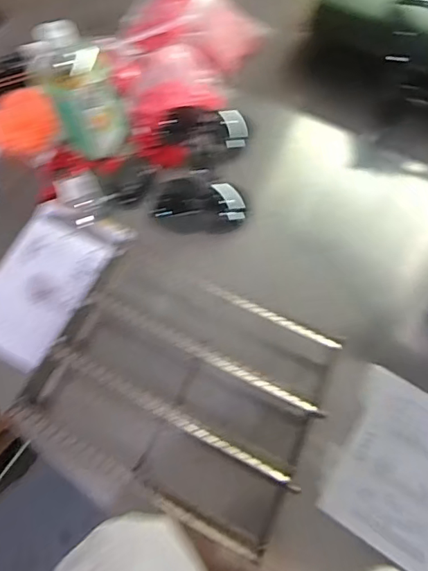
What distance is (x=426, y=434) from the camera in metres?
0.607

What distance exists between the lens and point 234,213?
73.8 centimetres

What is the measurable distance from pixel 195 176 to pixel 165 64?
0.226 m

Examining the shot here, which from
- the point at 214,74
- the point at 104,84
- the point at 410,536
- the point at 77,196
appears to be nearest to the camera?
the point at 410,536

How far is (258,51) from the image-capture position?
0.861m

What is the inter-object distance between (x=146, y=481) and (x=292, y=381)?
0.248m

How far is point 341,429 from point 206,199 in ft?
1.138

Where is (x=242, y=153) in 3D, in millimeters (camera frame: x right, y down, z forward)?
(45, -211, 776)

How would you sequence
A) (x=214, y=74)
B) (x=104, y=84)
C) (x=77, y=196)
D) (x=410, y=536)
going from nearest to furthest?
1. (x=410, y=536)
2. (x=104, y=84)
3. (x=77, y=196)
4. (x=214, y=74)

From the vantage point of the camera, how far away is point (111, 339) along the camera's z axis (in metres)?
0.727

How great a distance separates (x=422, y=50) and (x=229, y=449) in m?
0.623

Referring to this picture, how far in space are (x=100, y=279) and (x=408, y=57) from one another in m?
0.565

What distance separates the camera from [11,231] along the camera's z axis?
881 millimetres

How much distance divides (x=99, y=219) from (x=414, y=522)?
1.748ft

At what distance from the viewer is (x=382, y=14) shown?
2.324 feet

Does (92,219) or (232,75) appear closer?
(92,219)

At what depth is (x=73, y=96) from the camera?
62.2cm

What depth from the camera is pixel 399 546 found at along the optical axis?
572 millimetres

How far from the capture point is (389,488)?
0.595 meters

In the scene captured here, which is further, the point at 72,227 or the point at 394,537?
the point at 72,227

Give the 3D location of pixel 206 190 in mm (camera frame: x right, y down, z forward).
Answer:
(-11, -141, 723)

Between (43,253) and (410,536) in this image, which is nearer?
(410,536)

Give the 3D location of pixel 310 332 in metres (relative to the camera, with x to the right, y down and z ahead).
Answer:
(0.113, 0.052, 0.602)
